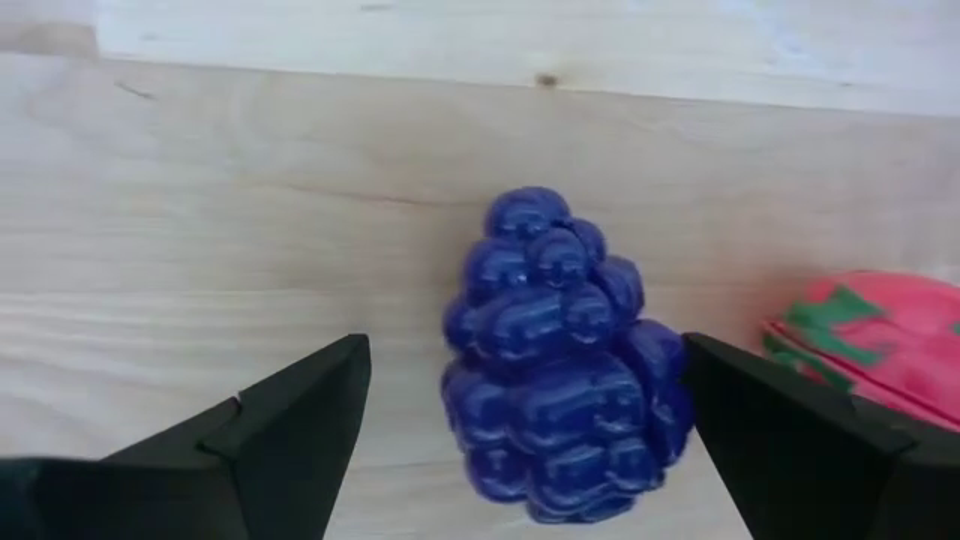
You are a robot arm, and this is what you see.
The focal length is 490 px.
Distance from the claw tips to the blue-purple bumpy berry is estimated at 23 mm.
